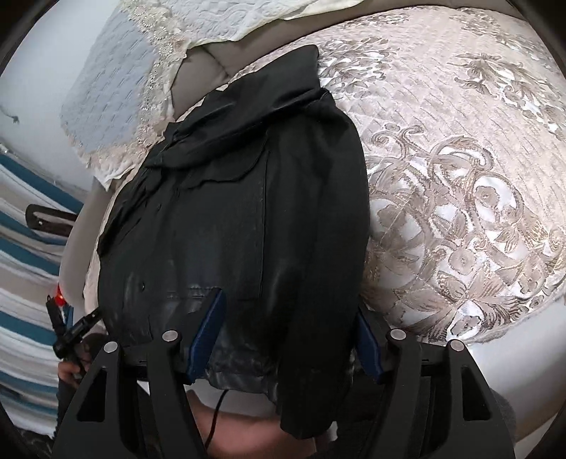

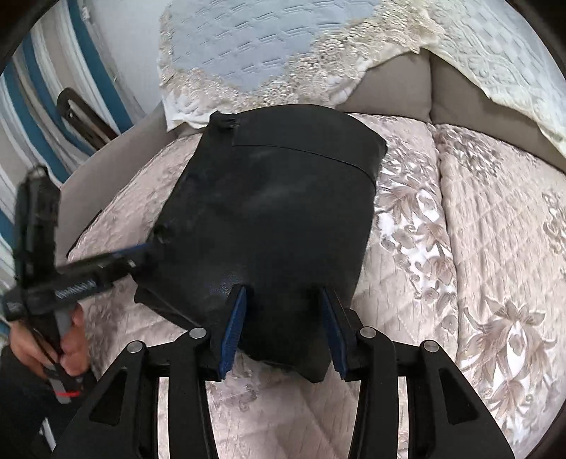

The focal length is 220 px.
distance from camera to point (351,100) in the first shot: 16.1cm
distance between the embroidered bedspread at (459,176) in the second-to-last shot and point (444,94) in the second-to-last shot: 8.2cm
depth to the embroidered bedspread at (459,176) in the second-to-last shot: 8.6cm
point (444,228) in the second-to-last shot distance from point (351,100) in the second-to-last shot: 14.0cm
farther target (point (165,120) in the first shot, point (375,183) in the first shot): Point (165,120) in the first shot
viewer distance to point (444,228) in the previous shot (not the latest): 8.8cm
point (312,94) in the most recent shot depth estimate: 34.4cm
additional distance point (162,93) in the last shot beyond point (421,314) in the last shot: 37.4cm
